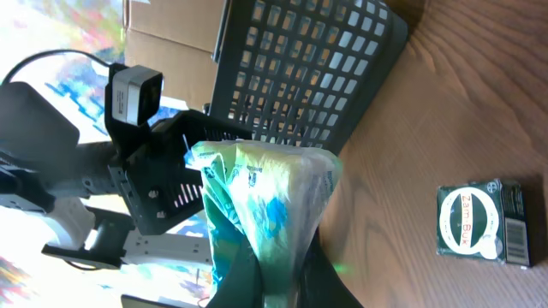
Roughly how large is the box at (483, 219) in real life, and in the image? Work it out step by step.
Real span ≈ 6.0 cm
Edges: (483, 182), (483, 258)
Span in pixels = 258 − 182 = 76 px
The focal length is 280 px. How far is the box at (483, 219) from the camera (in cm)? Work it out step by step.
Depth = focal length × real span ÷ span in pixels = 280 × 6.0 ÷ 76 = 22.1 cm
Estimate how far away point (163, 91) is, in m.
0.95
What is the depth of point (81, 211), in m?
0.42
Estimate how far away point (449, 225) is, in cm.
24.9
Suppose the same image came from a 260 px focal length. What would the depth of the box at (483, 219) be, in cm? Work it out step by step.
Depth = focal length × real span ÷ span in pixels = 260 × 6.0 ÷ 76 = 20.5 cm
